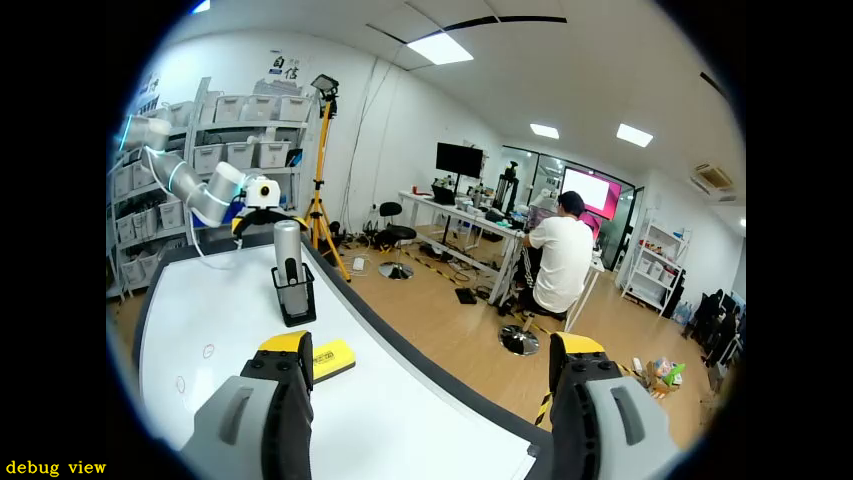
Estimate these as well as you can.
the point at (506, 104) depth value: 10.2 ft
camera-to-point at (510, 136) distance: 16.5 ft
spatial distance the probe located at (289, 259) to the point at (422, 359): 1.0 ft
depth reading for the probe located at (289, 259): 1.0 ft
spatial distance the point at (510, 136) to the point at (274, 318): 20.4 ft
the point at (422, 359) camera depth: 1.1 ft
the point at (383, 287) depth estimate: 6.2 ft
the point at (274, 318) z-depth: 1.1 ft
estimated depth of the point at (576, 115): 7.8 ft
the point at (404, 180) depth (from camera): 10.7 ft
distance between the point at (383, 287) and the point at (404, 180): 6.5 ft
